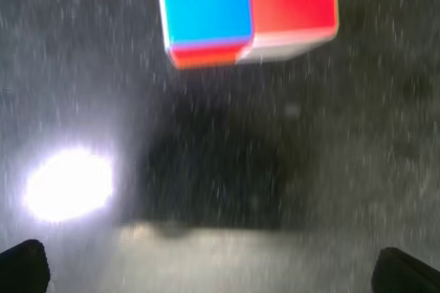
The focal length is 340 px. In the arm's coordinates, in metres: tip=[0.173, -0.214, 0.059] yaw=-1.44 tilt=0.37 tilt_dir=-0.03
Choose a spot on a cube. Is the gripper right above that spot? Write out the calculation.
Cube: pixel (246, 5)
Where the gripper would land: (204, 195)
Offset right in the picture: about 0.008 m
Offset up in the picture: about 0.071 m
Picture right, in the arm's axes = (cos(yaw), sin(yaw)) = (cos(-1.44), sin(-1.44)) = (0.130, -0.991)
Picture up, in the arm's axes = (-sin(yaw), cos(yaw)) = (0.991, 0.130)
Move = offset right * picture right + offset up * picture up = 0.008 * (0.130, -0.991) + 0.071 * (0.991, 0.130) = (0.071, 0.001) m
Goal = tip + move = (0.173, -0.214) + (0.071, 0.001) = (0.244, -0.213) m
Length of the move = sqrt(0.071^2 + 0.001^2) = 0.071 m
Lined up (within 0.02 m)? 0.071 >= 0.02, so no
